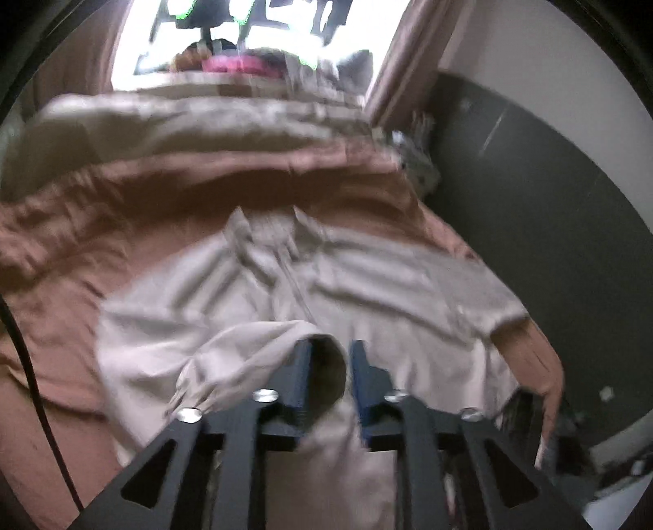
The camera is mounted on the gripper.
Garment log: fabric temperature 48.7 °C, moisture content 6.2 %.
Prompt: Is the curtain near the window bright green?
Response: No, it's a brownish mauve.

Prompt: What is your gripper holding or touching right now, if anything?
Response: A light-coloured garment

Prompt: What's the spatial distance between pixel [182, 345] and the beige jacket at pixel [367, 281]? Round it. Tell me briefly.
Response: Somewhere around 0.34 meters.

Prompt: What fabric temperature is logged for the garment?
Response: The logged fabric temperature is 48.7 °C.

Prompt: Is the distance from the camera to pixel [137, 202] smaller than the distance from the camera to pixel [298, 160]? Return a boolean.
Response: True

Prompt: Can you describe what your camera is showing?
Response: My dark two-fingered gripper is over a light beige garment spread on brownish-pink bedding, with a dark panel to the right and a bright window with curtains behind.

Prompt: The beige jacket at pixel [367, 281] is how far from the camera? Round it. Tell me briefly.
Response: I'd say 0.47 meters.

